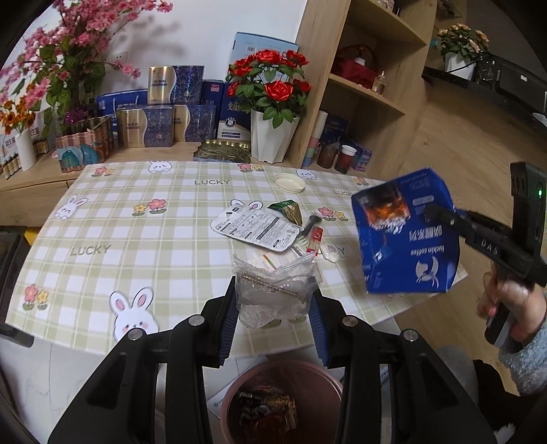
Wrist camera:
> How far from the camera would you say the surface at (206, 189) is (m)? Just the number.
0.496
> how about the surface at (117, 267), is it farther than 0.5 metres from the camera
No
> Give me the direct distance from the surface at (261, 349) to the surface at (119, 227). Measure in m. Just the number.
0.343
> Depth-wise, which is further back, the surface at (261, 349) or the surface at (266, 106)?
surface at (266, 106)
